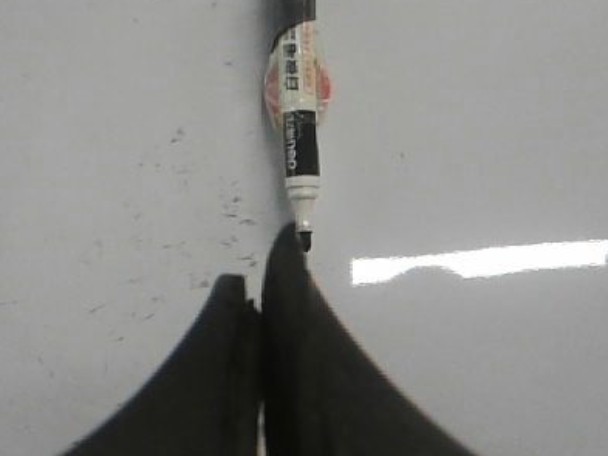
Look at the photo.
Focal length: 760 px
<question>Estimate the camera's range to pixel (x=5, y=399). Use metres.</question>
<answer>0.327</answer>
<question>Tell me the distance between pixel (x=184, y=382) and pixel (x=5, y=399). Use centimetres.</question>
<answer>26.9</answer>
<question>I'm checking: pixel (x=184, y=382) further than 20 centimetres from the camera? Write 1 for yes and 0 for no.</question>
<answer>0</answer>
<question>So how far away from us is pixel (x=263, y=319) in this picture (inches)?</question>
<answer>4.6</answer>
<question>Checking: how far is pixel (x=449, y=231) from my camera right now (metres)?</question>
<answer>0.337</answer>
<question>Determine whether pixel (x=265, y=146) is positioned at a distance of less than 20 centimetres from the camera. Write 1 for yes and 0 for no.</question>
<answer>0</answer>
